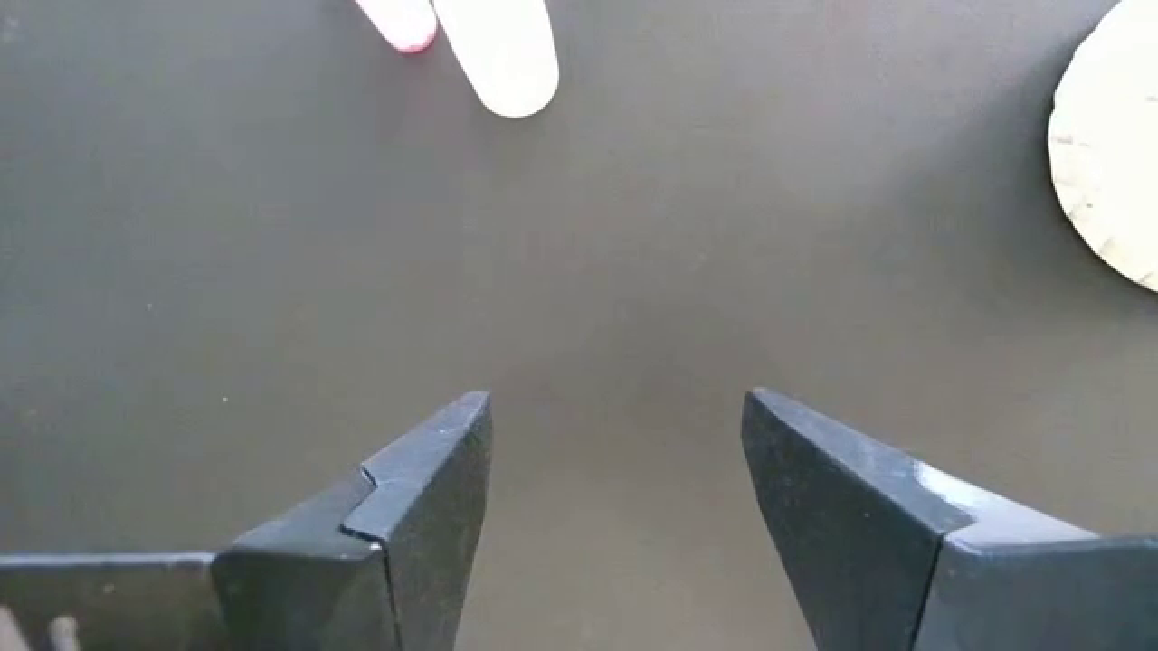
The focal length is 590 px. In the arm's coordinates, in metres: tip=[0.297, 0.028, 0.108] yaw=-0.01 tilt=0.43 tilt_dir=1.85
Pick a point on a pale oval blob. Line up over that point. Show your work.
Pale oval blob: pixel (1104, 123)
Spot straight below the gripper: (645, 390)
Gap right in the picture ≈ 0.158 m
Gap up in the picture ≈ 0.094 m
Picture right, in the arm's axes = (cos(yaw), sin(yaw)) = (cos(-0.01), sin(-0.01)) = (1.000, -0.010)
Picture up, in the arm's axes = (-sin(yaw), cos(yaw)) = (0.010, 1.000)
Move = gap right * picture right + gap up * picture up = 0.158 * (1.000, -0.010) + 0.094 * (0.010, 1.000) = (0.159, 0.092) m
Target = tip + move = (0.297, 0.028) + (0.159, 0.092) = (0.456, 0.120) m
Length of the move = sqrt(0.159^2 + 0.092^2) = 0.184 m
Lined up to begin with (within 0.02 m)? 0.184 >= 0.02, so no
